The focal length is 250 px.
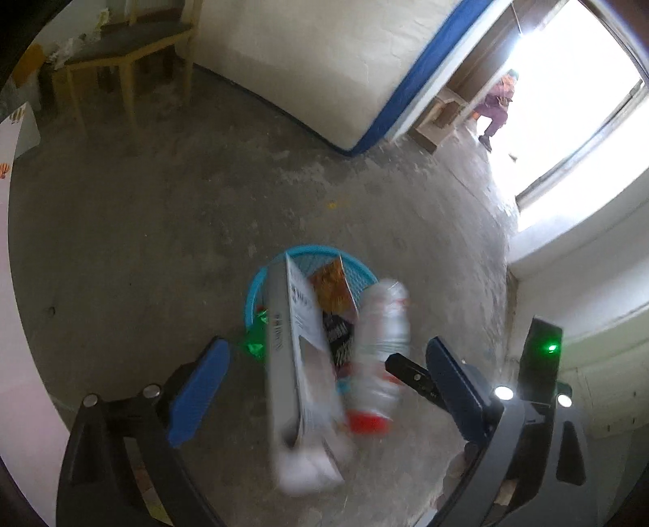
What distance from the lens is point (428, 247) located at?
82.3 cm

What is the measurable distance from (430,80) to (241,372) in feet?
3.226

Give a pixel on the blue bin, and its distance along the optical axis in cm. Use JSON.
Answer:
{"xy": [361, 276], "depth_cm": 45.0}

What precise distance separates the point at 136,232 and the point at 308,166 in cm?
56.5

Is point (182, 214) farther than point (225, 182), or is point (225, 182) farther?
point (225, 182)

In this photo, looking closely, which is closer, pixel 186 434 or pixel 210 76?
pixel 186 434

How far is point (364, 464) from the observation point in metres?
0.472

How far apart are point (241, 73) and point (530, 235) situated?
5.432 ft

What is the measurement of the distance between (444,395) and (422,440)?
2.190 feet

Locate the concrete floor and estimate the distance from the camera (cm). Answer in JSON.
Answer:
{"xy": [142, 227], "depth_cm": 50.0}

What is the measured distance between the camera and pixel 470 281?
0.853 meters

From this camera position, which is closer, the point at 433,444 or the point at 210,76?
the point at 433,444

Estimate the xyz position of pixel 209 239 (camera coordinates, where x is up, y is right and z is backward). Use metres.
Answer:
(0.081, -0.280, -0.559)

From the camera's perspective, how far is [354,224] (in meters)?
0.736

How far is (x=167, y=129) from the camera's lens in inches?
25.07

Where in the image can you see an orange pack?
(331, 284)

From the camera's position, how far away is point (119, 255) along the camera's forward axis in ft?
1.481

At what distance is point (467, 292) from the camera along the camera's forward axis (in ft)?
2.684

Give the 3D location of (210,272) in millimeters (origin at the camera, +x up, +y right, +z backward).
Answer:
(2, -262, -529)

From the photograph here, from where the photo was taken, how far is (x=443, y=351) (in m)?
0.092
